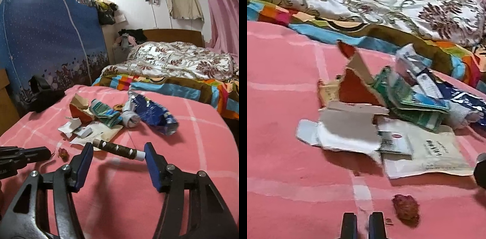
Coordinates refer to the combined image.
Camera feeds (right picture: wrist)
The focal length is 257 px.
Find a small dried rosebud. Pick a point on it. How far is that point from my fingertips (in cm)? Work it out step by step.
Where the fingertips would meet: pixel (358, 221), depth ≈ 13.1 cm
Small dried rosebud: pixel (405, 209), depth ≈ 14.3 cm
Ahead = object depth - fingertip depth = 14.3 - 13.1 = 1.2 cm
Right of the fingertips ≈ 2.7 cm
Down from the fingertips ≈ -0.3 cm
Total distance = sqrt(ahead^2 + right^2 + down^2) = sqrt(1.2^2 + 2.7^2 + (-0.3)^2) = 3.0 cm
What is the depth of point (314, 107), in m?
0.191
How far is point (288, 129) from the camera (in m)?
0.164
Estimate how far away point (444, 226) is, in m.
0.146
